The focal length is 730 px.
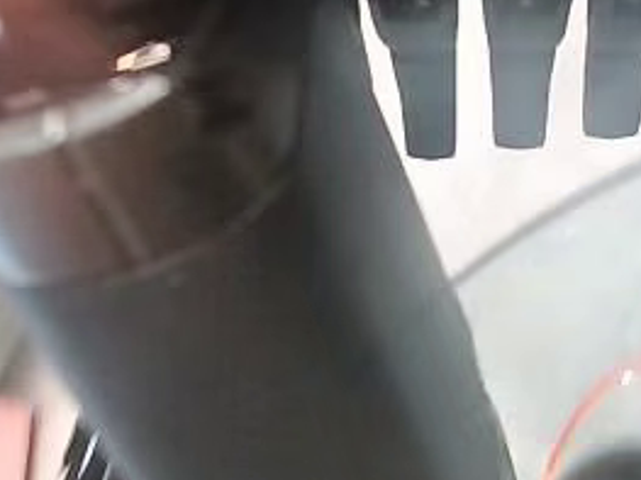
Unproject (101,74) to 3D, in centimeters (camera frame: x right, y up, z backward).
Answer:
(-1.5, 1.2, -5.5)

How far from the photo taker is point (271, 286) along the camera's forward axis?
0.061m

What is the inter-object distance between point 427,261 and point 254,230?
0.073 feet

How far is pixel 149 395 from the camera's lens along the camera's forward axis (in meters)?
0.067

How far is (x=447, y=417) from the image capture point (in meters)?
0.078

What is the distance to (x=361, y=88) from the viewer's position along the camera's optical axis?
6.3 cm

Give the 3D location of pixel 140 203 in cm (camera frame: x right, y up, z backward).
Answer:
(-1.2, 0.3, -5.6)

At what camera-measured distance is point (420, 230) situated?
7.3 cm

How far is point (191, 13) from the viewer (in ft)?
0.180

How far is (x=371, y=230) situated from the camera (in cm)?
6.4

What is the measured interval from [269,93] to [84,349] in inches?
1.06

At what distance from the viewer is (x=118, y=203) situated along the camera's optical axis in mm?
56

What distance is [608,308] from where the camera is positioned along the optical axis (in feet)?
2.286

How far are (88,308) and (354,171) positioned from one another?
2.3 centimetres

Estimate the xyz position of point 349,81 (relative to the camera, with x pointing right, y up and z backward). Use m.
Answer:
(0.003, 0.013, -0.061)
